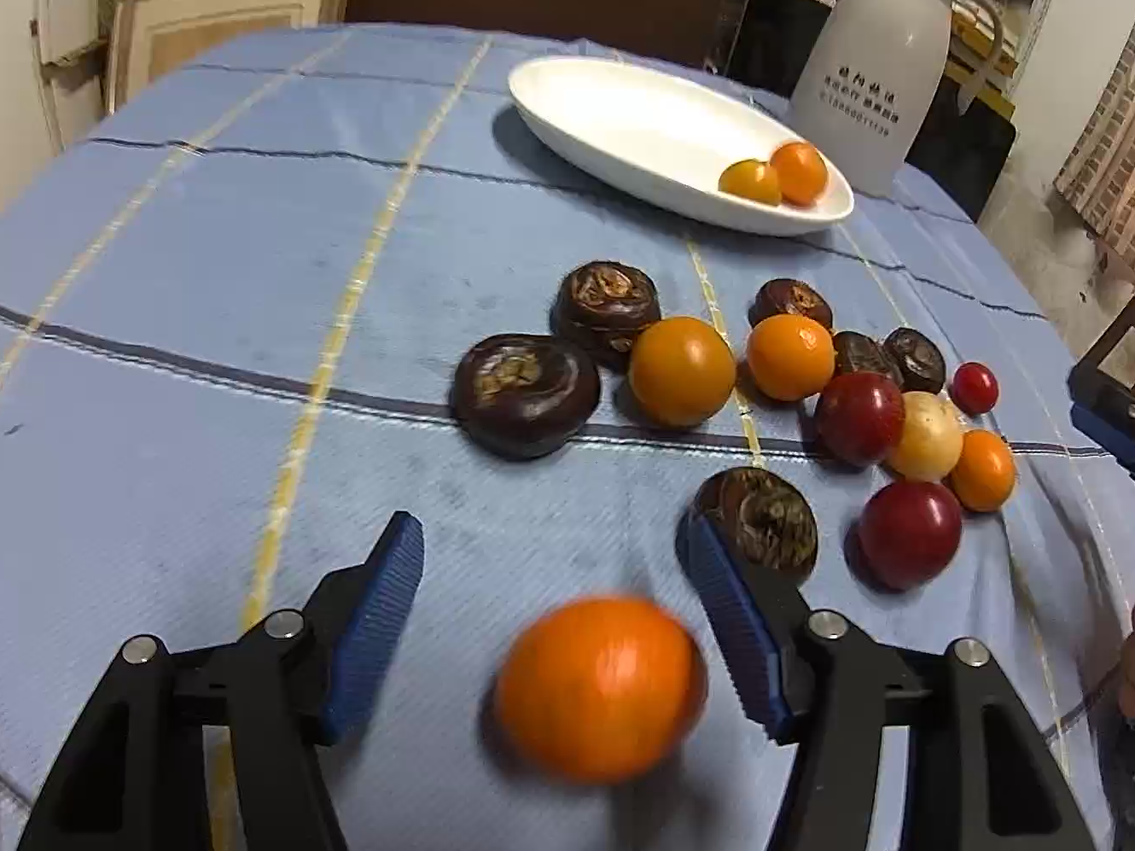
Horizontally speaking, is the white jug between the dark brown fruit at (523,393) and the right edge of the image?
yes

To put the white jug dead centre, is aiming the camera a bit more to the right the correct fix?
yes

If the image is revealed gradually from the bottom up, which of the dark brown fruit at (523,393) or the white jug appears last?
the white jug

